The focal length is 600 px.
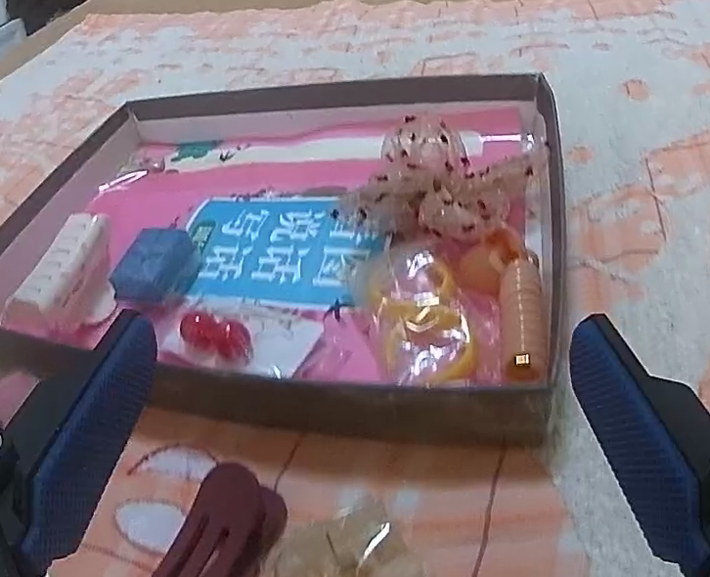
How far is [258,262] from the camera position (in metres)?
0.305

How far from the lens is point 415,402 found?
0.645ft

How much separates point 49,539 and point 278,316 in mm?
201

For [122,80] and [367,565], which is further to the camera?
[122,80]

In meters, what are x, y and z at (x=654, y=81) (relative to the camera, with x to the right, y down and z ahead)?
(0.210, -0.135, 0.362)

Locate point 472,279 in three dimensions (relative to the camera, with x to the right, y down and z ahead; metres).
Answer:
(0.051, -0.003, 0.258)

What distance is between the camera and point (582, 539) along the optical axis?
17.2cm

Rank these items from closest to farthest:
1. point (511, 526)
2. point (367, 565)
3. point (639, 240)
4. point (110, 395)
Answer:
point (110, 395)
point (367, 565)
point (511, 526)
point (639, 240)

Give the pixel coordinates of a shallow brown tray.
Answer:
(551, 206)

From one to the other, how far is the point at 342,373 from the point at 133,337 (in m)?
0.148

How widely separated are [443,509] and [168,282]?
0.170 metres

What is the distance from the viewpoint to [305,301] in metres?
0.283

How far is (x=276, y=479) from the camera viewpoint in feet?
0.711

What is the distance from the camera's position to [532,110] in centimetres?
34.1

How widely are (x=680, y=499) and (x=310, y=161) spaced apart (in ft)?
1.074

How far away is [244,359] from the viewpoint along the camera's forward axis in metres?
0.247

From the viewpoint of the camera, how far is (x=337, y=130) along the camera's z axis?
15.05 inches

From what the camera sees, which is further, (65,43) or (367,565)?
(65,43)
